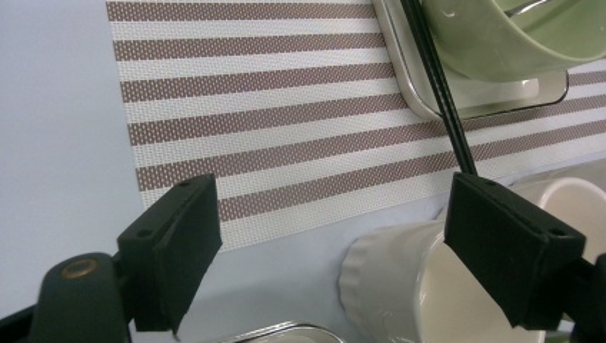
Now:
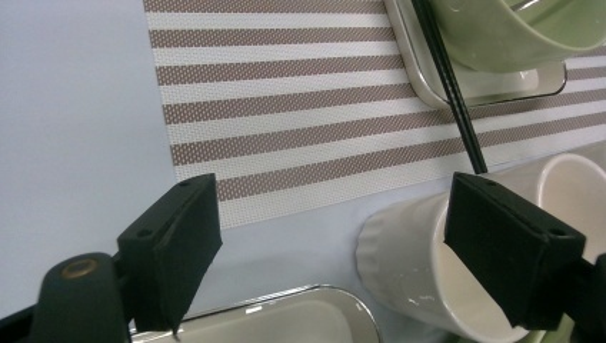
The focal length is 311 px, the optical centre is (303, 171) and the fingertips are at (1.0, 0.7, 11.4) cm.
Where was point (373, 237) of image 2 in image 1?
[356, 268]
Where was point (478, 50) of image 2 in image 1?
[473, 58]
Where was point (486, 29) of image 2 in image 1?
[481, 36]
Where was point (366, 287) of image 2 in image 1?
[349, 319]
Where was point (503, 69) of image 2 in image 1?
[501, 78]
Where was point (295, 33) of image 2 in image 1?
[275, 41]
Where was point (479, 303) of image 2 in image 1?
out of view
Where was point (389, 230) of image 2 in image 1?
[373, 260]
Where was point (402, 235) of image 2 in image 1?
[387, 266]
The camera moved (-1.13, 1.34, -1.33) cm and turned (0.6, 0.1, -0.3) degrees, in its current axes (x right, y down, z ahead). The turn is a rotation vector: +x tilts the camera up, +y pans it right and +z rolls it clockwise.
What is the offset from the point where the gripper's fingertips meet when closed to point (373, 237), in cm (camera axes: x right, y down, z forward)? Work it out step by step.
Match in image 1: (356, 268)
Lens distortion: small
With the camera's turn undone = (356, 268) rotated by (-0.6, -0.1, 0.3) degrees = (355, 272)
Shift in y = 272 - 237 = 35 px
Pixels from centre = 272 - 171 = 101 px
Depth = (focal length · move down - pixels from centre · move ahead) / shift = (311 · 1.34 - 101 · (-1.33)) / 35 = (416.74 - (-134.33)) / 35 = 551.07 / 35 = 15.7 cm
Right of the camera = (x - centre x) · depth / focal length = (373 - 303) · 15.7 / 311 = 3.5 cm
Down from the camera = (y - centre y) · depth / focal length = (237 - 171) · 15.7 / 311 = 3.3 cm
Offset = (right, down, depth) - fingertips = (3.5, 3.3, 15.7) - (1.0, 0.7, 11.4) = (2.5, 2.6, 4.3) cm
Between the fingers? no
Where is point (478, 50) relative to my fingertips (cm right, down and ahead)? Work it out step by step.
Match in image 1: (473, 58)
Lens distortion: small
With the camera's turn undone = (473, 58) rotated by (-0.6, -0.1, 0.3) degrees = (472, 63)
Shift in y = 63 - 50 = 13 px
Pixels from centre = 63 - 171 = -108 px
Depth = (focal length · move down - pixels from centre · move ahead) / shift = (311 · 1.34 - (-108) · (-1.33)) / 13 = (416.74 - 143.64) / 13 = 273.1 / 13 = 21.0 cm
Right of the camera ≈ 11.9 cm
Down from the camera ≈ -8.3 cm
Offset = (right, down, depth) - fingertips = (11.9, -8.3, 21.0) - (1.0, 0.7, 11.4) = (10.9, -9.0, 9.6) cm
Between the fingers? no
